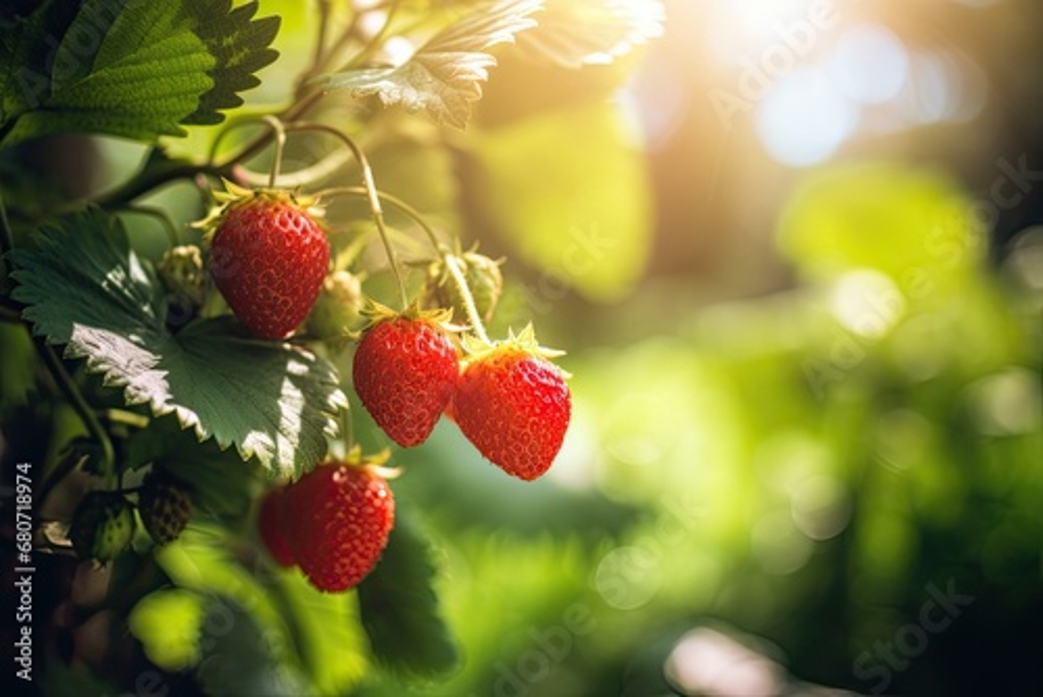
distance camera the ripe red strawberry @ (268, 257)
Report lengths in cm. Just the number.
40.8
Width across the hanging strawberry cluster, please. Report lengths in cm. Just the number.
7.9
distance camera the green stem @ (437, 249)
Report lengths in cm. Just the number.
44.2
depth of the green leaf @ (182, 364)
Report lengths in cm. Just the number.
40.2
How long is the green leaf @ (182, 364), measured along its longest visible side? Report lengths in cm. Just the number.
8.0
